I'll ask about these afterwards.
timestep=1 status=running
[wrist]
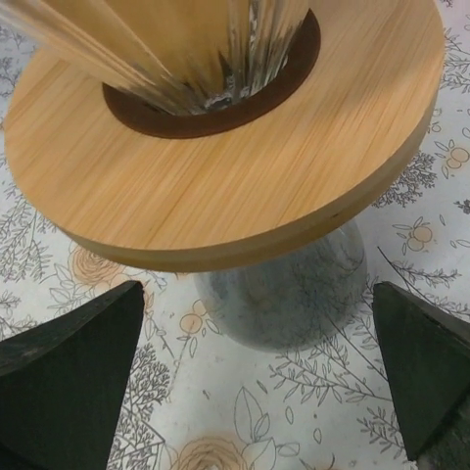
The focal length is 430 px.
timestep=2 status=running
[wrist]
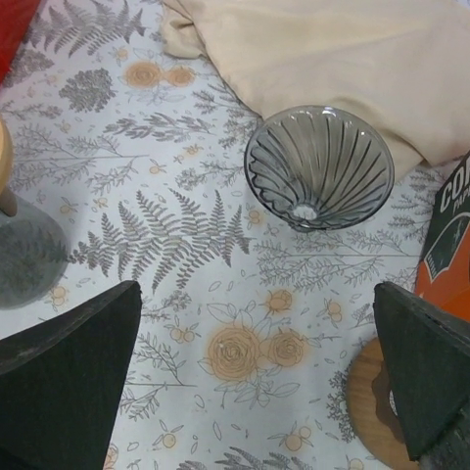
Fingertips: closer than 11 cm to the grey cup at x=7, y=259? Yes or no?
no
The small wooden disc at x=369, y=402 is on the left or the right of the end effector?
right
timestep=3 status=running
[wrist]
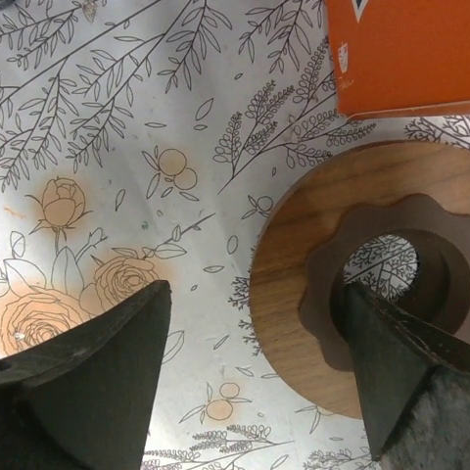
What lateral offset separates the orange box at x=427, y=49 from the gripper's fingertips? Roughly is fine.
right: 3 cm
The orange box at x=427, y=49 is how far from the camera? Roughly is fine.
8 cm
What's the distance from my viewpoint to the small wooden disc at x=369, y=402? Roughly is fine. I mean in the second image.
29 cm
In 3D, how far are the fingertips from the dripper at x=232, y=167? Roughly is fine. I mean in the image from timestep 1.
7 cm
